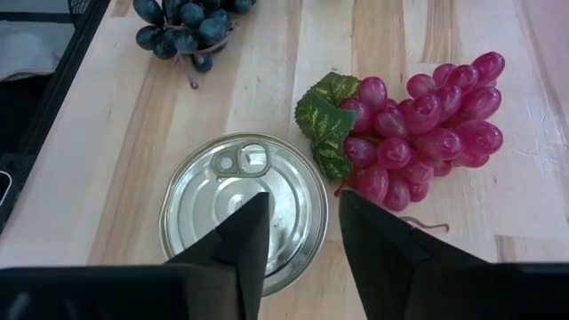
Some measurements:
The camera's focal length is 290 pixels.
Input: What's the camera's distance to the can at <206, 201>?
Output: 0.153 meters
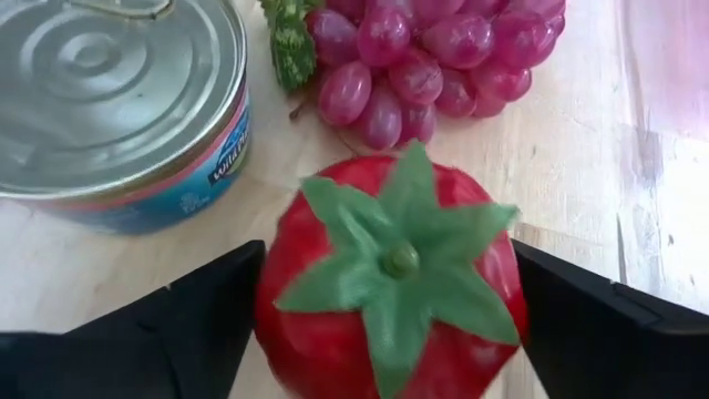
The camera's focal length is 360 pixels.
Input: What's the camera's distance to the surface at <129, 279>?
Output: 0.116 meters
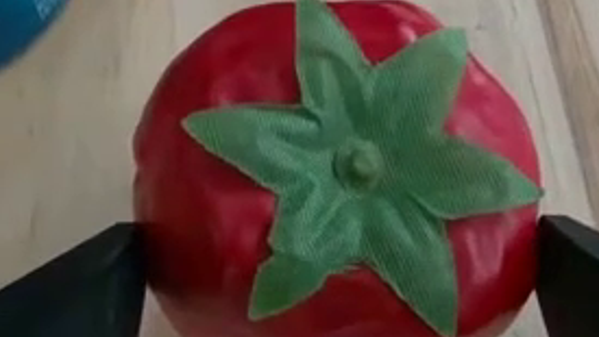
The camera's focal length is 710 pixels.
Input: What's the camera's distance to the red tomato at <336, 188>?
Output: 0.094 meters
